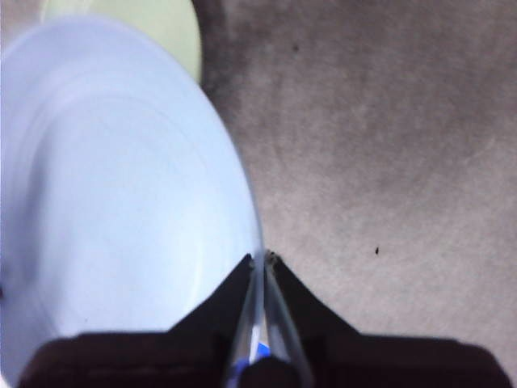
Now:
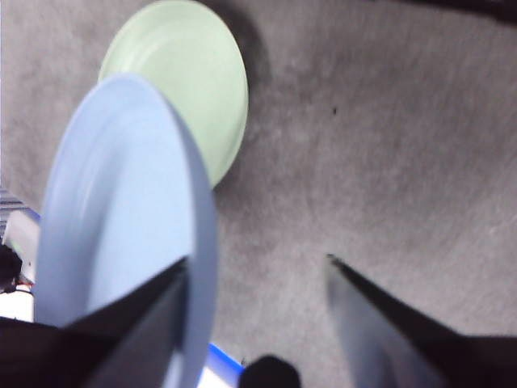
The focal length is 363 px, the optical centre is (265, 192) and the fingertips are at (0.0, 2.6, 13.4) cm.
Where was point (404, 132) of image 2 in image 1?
[370, 64]
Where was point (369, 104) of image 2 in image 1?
[331, 37]
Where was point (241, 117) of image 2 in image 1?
[195, 59]
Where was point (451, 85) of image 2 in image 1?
[416, 5]
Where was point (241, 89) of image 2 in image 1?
[191, 27]
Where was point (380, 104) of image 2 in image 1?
[343, 36]
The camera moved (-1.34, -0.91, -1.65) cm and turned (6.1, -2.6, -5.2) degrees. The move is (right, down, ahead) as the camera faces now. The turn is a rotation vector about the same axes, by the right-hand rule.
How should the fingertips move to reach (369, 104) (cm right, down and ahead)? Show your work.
Match in image 1: (331, 37)
Lens distortion: small
With the camera's turn undone = (331, 37) rotated by (-6.1, 2.6, 5.2) degrees = (357, 87)
Shift in y = 87 - 104 = -17 px
Pixels from centre = 87 - 192 = -105 px
Depth = (focal length * move down - pixels from centre * move ahead) / shift = (363 * (-0.91) - (-105) * (-1.65)) / (-17) = (-330.33 - 173.25) / (-17) = -503.58 / (-17) = 29.6 cm
Right of the camera = (x - centre x) * depth / focal length = (369 - 265) * 29.6 / 363 = 8.5 cm
Down from the camera = (y - centre y) * depth / focal length = (104 - 192) * 29.6 / 363 = -7.2 cm
Offset = (right, down, depth) - fingertips = (8.5, -7.2, 29.6) - (0.0, 2.6, 13.4) = (8.5, -9.8, 16.2) cm
Between the fingers? no
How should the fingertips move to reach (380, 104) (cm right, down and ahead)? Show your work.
Match in image 1: (343, 36)
Lens distortion: small
With the camera's turn undone = (343, 36) rotated by (-6.1, 2.6, 5.2) degrees = (369, 87)
Shift in y = 87 - 104 = -17 px
Pixels from centre = 87 - 192 = -105 px
Depth = (focal length * move down - pixels from centre * move ahead) / shift = (363 * (-0.91) - (-105) * (-1.65)) / (-17) = (-330.33 - 173.25) / (-17) = -503.58 / (-17) = 29.6 cm
Right of the camera = (x - centre x) * depth / focal length = (380 - 265) * 29.6 / 363 = 9.4 cm
Down from the camera = (y - centre y) * depth / focal length = (104 - 192) * 29.6 / 363 = -7.2 cm
Offset = (right, down, depth) - fingertips = (9.4, -7.2, 29.6) - (0.0, 2.6, 13.4) = (9.4, -9.8, 16.2) cm
Between the fingers? no
